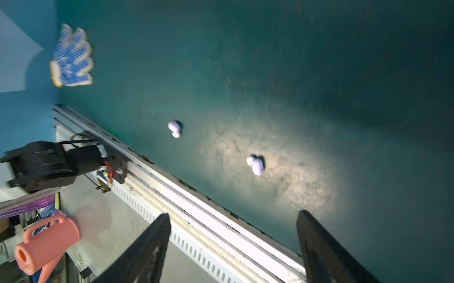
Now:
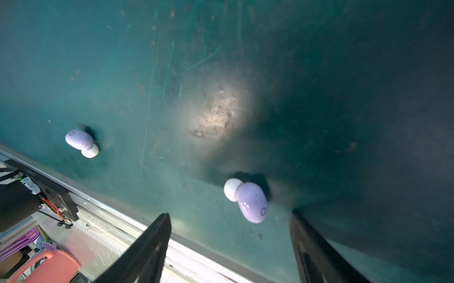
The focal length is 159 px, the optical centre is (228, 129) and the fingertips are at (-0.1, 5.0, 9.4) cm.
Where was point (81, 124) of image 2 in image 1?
[176, 120]
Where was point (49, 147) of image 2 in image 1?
[138, 128]
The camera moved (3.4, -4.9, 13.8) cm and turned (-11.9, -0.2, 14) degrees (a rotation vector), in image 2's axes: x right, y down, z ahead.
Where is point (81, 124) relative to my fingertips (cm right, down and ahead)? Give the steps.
In image 1: (176, 120)
Lens distortion: small
With the camera's turn undone = (176, 120) rotated by (11.9, 0.2, -14) degrees = (171, 100)
Disparity in x = 171 − 81 = 90 px
Pixels from centre = 171 − 228 = -57 px
Depth = (focal length × move right − pixels from centre × move ahead) ÷ disparity = (159 × 3.4 − (-57) × 13.8) ÷ 90 = (540.6 − (-786.6)) ÷ 90 = 1327.2 ÷ 90 = 14.7 cm
Right of the camera = (x − centre x) × depth ÷ focal length = (81 − 228) × 14.7 ÷ 159 = -13.6 cm
Down from the camera = (y − centre y) × depth ÷ focal length = (124 − 129) × 14.7 ÷ 159 = -0.5 cm
Offset = (right, down, depth) − fingertips = (-13.6, -0.5, 14.7) − (-0.1, 5.0, 9.4) = (-13.5, -5.5, 5.3) cm
Between the fingers? no
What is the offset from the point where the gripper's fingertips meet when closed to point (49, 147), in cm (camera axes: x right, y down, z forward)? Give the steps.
In image 1: (138, 128)
Lens distortion: small
With the camera's turn undone = (138, 128) rotated by (11.9, 0.2, -14) degrees = (136, 117)
Disparity in x = 136 − 49 = 87 px
Pixels from centre = 136 − 228 = -92 px
Depth = (focal length × move right − pixels from centre × move ahead) ÷ disparity = (159 × 3.4 − (-92) × 13.8) ÷ 87 = (540.6 − (-1269.6)) ÷ 87 = 1810.2 ÷ 87 = 20.8 cm
Right of the camera = (x − centre x) × depth ÷ focal length = (49 − 228) × 20.8 ÷ 159 = -23.4 cm
Down from the camera = (y − centre y) × depth ÷ focal length = (147 − 129) × 20.8 ÷ 159 = 2.4 cm
Offset = (right, down, depth) − fingertips = (-23.4, 2.4, 20.8) − (-0.1, 5.0, 9.4) = (-23.3, -2.6, 11.4) cm
Between the fingers? no
